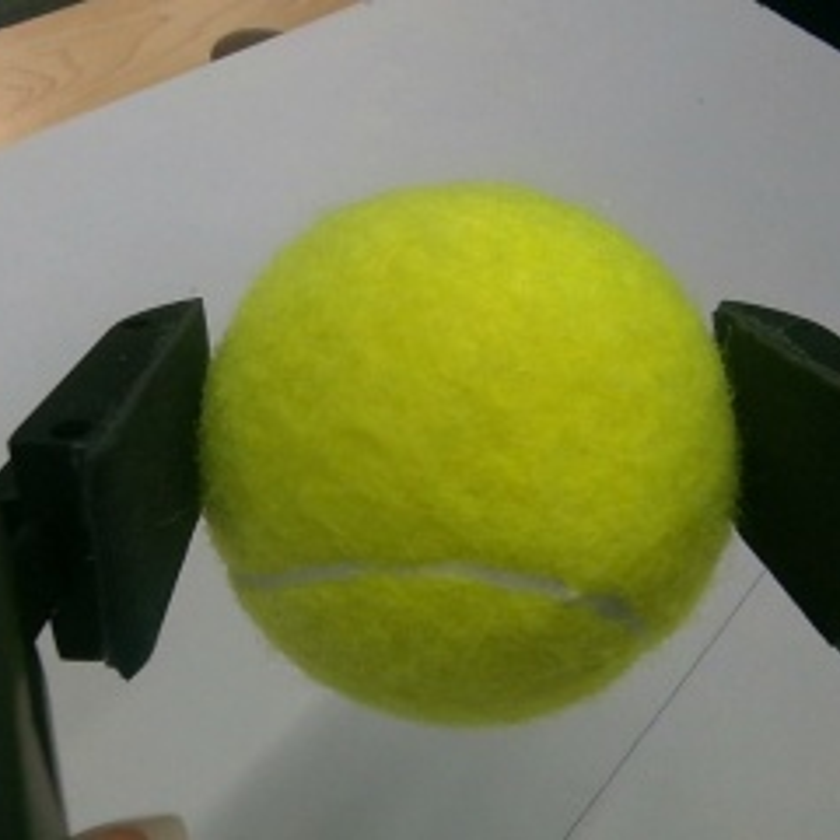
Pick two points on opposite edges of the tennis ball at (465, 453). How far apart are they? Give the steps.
Real size ≈ 6.1 cm
Edges: (204, 453), (733, 453)
Size in the image = 733 − 204 = 529 px
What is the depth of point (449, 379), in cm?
7.1
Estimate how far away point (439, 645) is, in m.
0.076
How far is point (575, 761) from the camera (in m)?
0.197
